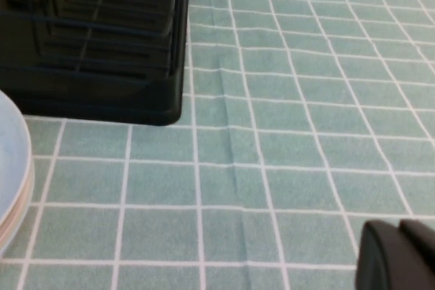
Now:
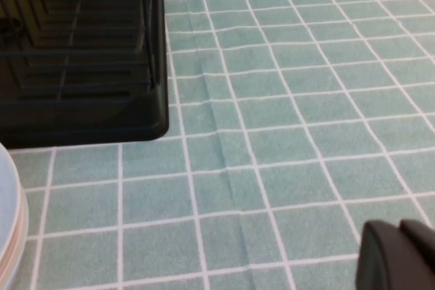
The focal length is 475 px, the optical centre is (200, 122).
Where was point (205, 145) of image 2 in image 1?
[214, 138]
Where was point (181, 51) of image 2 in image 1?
[201, 44]
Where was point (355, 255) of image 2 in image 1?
[352, 266]
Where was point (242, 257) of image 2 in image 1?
[240, 253]
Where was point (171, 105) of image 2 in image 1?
[185, 94]
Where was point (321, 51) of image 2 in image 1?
[338, 64]
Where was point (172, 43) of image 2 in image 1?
[193, 35]
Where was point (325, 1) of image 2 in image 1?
[348, 17]
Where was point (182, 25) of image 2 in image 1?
[204, 18]
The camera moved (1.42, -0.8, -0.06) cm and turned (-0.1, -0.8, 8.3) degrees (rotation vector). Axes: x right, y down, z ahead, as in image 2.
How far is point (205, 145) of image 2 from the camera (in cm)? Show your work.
In image 1: (214, 138)
Lens distortion: small
With the camera's turn undone = (214, 138) rotated by (0.1, 0.8, -8.3) degrees = (223, 135)
Parallax in x = 223 - 205 = 18 px
Pixels from centre = 223 - 200 = 23 px
Depth = (focal length × move right - pixels from centre × move ahead) / parallax = (475 × 1.42 - 23 × (-0.06)) / 18 = (674.5 - (-1.38)) / 18 = 675.88 / 18 = 37.5 cm
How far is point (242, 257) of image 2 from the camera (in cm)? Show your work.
In image 1: (240, 253)
Lens distortion: small
With the camera's turn undone = (240, 253) rotated by (0.1, 0.8, -8.3) degrees = (265, 245)
Parallax in x = 265 - 242 = 23 px
Pixels from centre = 265 - 200 = 65 px
Depth = (focal length × move right - pixels from centre × move ahead) / parallax = (475 × 1.42 - 65 × (-0.06)) / 23 = (674.5 - (-3.9)) / 23 = 678.4 / 23 = 29.5 cm
